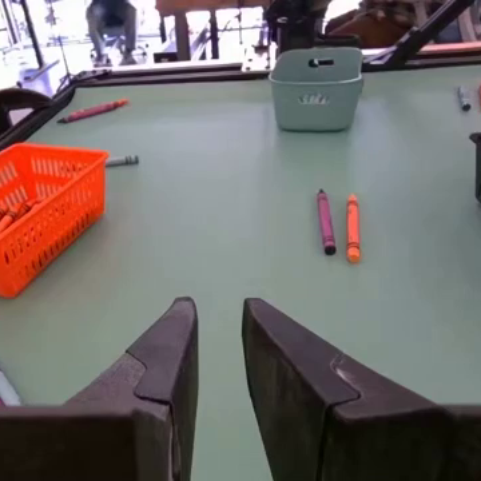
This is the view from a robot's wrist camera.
fingertip distance (the orange bin at (48, 174)): 371 millimeters
the orange crayon at (354, 253) side relative to gripper (left/right): Right
the purple crayon at (325, 215) lateral offset from jaws: Right: 115 millimeters
TCP to the orange crayon at (354, 253) along tool axis: 212 millimeters
